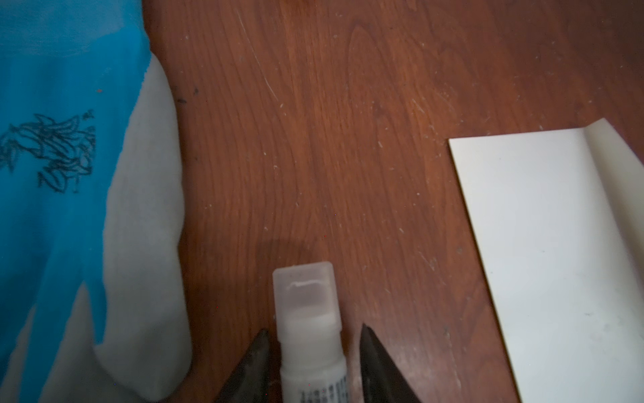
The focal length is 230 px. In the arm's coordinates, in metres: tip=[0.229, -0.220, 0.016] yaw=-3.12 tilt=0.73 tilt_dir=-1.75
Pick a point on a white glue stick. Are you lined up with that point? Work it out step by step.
White glue stick: pixel (306, 314)
Spot straight below the gripper: (314, 341)
Offset right in the picture ≈ -0.005 m
Offset up in the picture ≈ 0.011 m
Picture right, in the arm's axes = (cos(yaw), sin(yaw)) = (cos(-3.12), sin(-3.12)) = (-1.000, -0.022)
Picture up, in the arm's axes = (-sin(yaw), cos(yaw)) = (0.022, -1.000)
Move = offset right * picture right + offset up * picture up = -0.005 * (-1.000, -0.022) + 0.011 * (0.022, -1.000) = (0.005, -0.011) m
Goal = tip + move = (0.229, -0.220) + (0.005, -0.011) = (0.234, -0.231) m
Distance to move = sqrt(0.005^2 + (-0.011)^2) = 0.012 m
Lined up (within 0.02 m)? 0.012 < 0.02, so yes
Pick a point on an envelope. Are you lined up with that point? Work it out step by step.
Envelope: pixel (557, 244)
Spot straight below the gripper: (314, 341)
Offset right in the picture ≈ 0.150 m
Offset up in the picture ≈ 0.040 m
Picture right, in the arm's axes = (cos(yaw), sin(yaw)) = (cos(-3.12), sin(-3.12)) = (-1.000, -0.022)
Picture up, in the arm's axes = (-sin(yaw), cos(yaw)) = (0.022, -1.000)
Move = offset right * picture right + offset up * picture up = 0.150 * (-1.000, -0.022) + 0.040 * (0.022, -1.000) = (-0.149, -0.043) m
Goal = tip + move = (0.229, -0.220) + (-0.149, -0.043) = (0.080, -0.263) m
Distance to move = sqrt((-0.149)^2 + (-0.043)^2) = 0.155 m
Lined up (within 0.02 m)? 0.155 >= 0.02, so no
